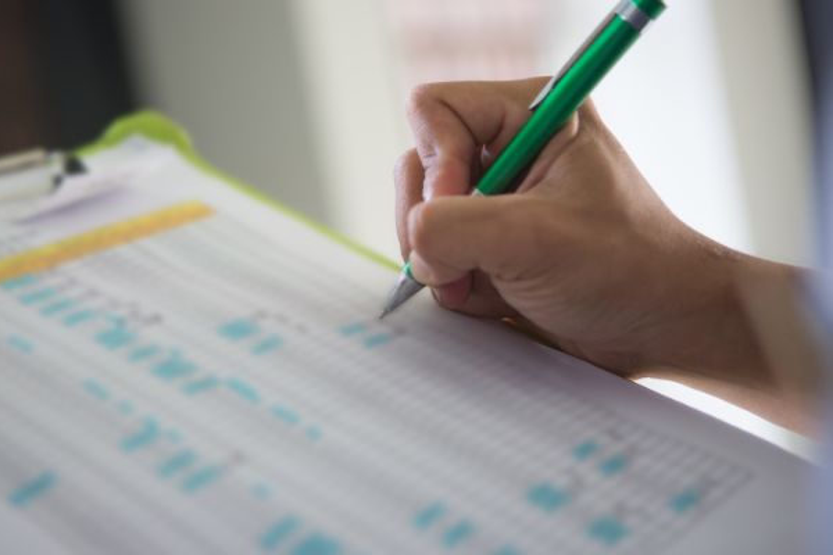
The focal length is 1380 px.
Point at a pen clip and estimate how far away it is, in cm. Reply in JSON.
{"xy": [572, 60], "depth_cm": 38.2}
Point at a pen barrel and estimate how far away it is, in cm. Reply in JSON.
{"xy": [558, 107], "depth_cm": 38.8}
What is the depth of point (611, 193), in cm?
39.1
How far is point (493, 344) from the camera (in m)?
0.390
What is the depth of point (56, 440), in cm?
33.7
